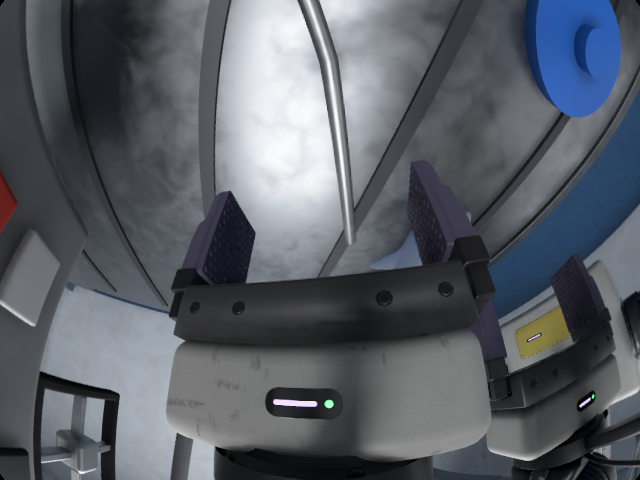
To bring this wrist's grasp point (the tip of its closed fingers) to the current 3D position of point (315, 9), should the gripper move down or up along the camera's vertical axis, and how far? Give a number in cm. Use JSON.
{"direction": "up", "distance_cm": 21.3}

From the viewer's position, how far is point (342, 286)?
0.066 m

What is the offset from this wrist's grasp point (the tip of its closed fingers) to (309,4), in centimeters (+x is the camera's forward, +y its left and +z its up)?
(2.8, 1.2, 21.6)

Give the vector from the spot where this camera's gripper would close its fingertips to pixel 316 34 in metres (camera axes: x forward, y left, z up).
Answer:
(0.056, 0.005, 0.194)

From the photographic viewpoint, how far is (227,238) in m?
0.115

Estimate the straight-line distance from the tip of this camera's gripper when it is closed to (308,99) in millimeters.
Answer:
208

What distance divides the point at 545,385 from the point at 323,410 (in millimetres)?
121

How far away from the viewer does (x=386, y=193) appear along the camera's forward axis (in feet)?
1.282

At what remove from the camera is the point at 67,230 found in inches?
6.75

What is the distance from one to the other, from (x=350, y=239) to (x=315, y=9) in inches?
14.93

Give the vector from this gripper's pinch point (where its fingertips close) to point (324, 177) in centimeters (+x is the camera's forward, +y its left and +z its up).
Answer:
(23.7, -0.5, 7.6)

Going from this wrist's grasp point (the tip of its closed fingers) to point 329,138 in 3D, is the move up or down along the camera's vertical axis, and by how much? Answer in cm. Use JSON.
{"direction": "up", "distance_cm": 12.0}

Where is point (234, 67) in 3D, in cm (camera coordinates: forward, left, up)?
(22.5, 10.4, 21.0)

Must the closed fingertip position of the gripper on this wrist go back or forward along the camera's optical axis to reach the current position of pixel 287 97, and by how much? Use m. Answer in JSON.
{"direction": "forward", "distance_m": 0.134}

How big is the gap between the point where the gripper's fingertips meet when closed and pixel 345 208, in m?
0.266

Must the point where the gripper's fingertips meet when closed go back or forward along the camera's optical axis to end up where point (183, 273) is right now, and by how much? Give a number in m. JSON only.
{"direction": "back", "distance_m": 0.041}

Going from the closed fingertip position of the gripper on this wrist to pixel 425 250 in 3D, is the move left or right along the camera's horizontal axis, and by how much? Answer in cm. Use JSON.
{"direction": "right", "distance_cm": 4.7}

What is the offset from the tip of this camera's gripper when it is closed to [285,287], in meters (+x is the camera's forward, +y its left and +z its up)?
(-0.060, 0.012, -0.036)

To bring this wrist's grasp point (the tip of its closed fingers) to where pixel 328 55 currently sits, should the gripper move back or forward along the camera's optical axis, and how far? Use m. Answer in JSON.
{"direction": "forward", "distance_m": 0.076}

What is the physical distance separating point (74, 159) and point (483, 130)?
751mm
